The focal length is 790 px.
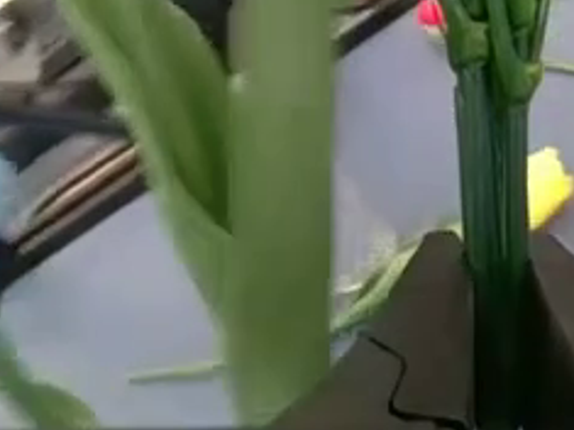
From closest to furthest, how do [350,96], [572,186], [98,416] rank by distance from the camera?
[572,186], [98,416], [350,96]

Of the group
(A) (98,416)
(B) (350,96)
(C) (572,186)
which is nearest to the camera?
(C) (572,186)

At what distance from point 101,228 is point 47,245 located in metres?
0.068

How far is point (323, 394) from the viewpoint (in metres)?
0.065

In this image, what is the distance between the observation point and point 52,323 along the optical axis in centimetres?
71.6

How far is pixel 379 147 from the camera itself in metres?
0.600

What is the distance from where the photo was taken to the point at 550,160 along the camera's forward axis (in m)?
0.403

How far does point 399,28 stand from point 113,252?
342 millimetres

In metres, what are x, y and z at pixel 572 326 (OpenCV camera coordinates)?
(0.027, 0.011, 0.073)

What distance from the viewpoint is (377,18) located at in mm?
796

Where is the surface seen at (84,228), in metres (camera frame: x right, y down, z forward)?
(-0.200, 0.011, 0.850)

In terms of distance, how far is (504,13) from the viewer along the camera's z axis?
3.23 inches

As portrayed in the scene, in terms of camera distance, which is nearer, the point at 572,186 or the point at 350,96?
the point at 572,186

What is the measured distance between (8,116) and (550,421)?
78.6cm

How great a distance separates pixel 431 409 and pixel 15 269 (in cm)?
84.5

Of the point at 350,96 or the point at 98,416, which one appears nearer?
the point at 98,416

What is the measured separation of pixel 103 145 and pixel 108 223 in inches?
7.72

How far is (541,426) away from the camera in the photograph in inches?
3.14

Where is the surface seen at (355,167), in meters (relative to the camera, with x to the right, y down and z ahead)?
(0.053, -0.036, 0.598)

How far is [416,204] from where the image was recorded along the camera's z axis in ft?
1.672

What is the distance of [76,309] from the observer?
0.707 metres

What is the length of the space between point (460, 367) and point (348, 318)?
38.8 centimetres
